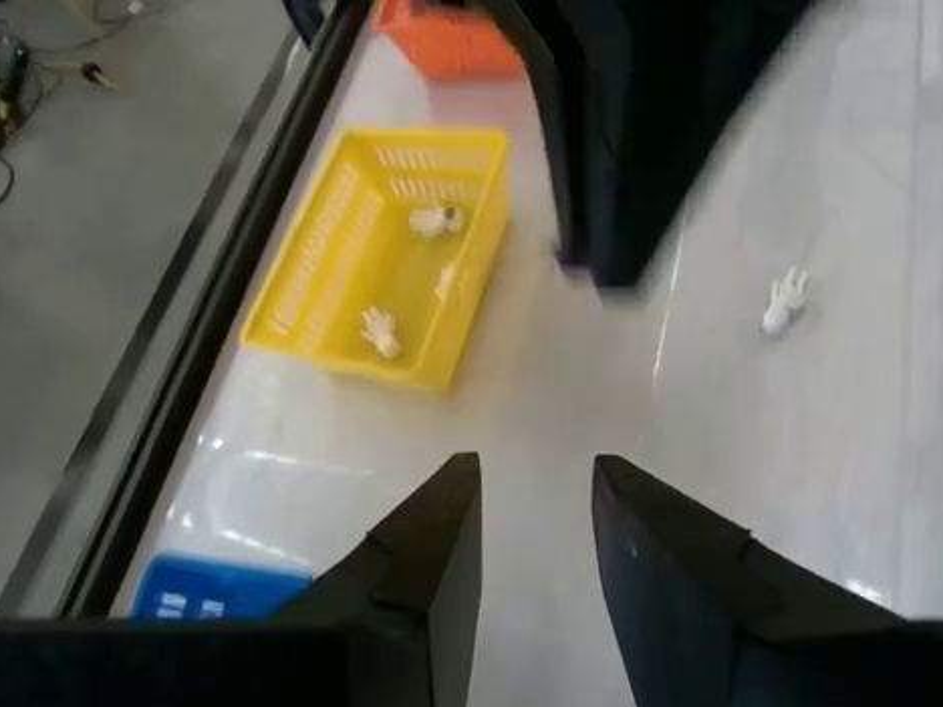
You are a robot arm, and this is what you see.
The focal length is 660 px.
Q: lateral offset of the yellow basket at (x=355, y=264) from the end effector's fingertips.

Left 8.9 centimetres

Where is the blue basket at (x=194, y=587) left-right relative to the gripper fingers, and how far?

Left 15.0 centimetres

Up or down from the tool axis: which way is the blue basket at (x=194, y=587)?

Down

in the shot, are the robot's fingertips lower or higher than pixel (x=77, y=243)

Lower

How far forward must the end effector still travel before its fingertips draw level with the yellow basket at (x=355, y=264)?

31.2 centimetres

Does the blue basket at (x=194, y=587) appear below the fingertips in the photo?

Yes

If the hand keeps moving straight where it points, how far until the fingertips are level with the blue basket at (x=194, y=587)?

16.4 centimetres

